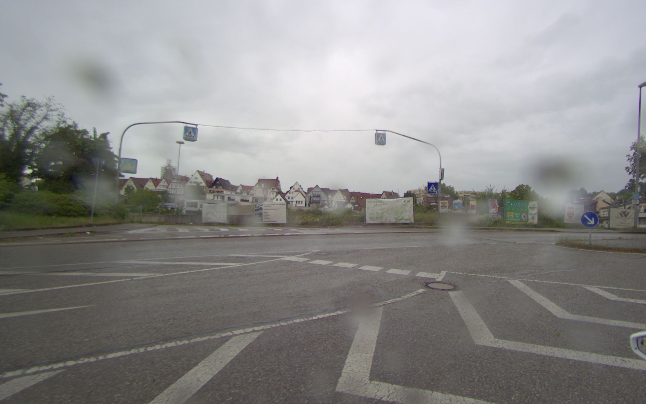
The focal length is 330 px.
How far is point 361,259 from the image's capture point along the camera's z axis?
8605 millimetres

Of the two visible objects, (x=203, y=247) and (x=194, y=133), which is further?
(x=194, y=133)

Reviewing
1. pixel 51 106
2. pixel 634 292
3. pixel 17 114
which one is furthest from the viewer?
pixel 51 106

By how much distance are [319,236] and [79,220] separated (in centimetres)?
1133

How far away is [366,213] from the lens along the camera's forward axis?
24.6m

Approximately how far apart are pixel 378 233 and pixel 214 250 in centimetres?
766

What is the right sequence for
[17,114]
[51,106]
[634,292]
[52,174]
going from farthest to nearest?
[52,174], [51,106], [17,114], [634,292]

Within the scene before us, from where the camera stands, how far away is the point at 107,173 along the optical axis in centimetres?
2365

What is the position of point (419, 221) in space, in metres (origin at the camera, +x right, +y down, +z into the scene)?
(6.76, 1.19, 23.88)

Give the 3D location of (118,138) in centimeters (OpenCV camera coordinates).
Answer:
(-1175, -360, 1884)

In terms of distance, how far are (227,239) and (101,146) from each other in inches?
668

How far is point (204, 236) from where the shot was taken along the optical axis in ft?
41.2

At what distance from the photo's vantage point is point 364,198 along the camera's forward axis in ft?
80.9

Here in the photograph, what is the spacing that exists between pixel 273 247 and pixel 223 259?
8.59ft

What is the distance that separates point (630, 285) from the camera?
20.7 ft

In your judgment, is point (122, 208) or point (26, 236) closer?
point (26, 236)

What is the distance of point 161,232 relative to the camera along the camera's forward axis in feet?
44.6

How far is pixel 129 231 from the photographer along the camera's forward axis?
44.2ft

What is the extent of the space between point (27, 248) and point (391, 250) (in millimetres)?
10149

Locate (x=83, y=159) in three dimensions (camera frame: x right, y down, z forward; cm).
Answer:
(-1683, -302, 2303)

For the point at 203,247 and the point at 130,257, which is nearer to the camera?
the point at 130,257

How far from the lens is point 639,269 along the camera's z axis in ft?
25.8

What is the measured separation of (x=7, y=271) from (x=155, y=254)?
2765 millimetres
